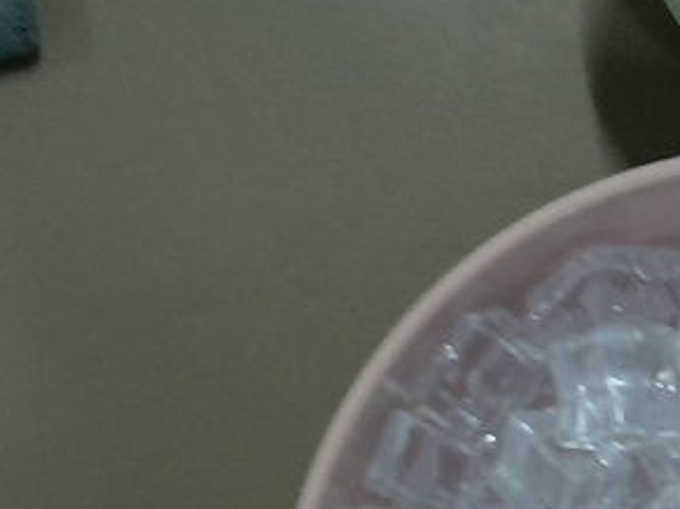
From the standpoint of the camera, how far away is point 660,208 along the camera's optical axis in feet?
0.72

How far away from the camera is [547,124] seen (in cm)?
30.9

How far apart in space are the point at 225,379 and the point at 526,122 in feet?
0.37

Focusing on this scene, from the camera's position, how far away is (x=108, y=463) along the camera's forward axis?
309 mm

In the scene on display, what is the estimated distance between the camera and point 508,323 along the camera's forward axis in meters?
0.24

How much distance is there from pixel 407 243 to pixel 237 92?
0.218ft

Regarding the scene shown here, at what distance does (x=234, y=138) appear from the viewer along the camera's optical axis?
1.035ft

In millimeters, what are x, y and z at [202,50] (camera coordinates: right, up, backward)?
(-40, 59, -319)

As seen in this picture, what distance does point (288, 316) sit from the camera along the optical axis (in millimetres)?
309

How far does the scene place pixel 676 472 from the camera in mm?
235

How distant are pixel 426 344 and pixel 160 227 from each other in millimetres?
118

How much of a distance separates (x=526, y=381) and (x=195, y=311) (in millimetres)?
114

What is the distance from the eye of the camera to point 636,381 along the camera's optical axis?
225mm

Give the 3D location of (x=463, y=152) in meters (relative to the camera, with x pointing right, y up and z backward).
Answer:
(0.036, 0.029, -0.310)

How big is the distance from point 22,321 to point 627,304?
0.18 m

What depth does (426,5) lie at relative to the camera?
315mm

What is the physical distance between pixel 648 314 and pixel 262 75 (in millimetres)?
141

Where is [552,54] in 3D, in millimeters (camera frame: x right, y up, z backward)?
(61, 57, -311)
